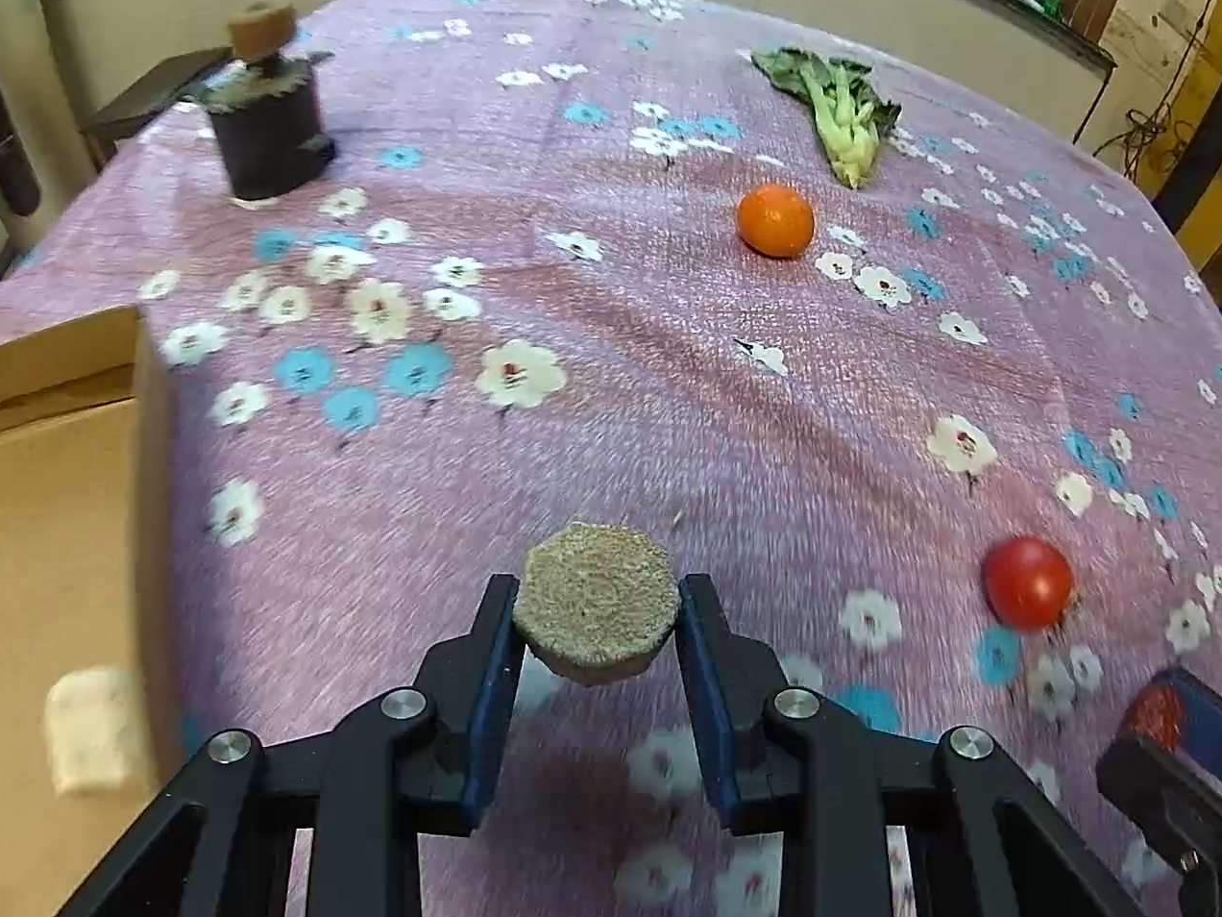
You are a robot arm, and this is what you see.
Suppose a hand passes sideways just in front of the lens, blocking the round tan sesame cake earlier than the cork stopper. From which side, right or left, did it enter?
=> Right
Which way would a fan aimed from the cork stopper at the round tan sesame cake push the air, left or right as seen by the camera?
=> Right
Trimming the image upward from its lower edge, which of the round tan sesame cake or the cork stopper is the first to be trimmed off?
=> The round tan sesame cake
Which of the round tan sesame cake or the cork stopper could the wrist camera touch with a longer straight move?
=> The cork stopper
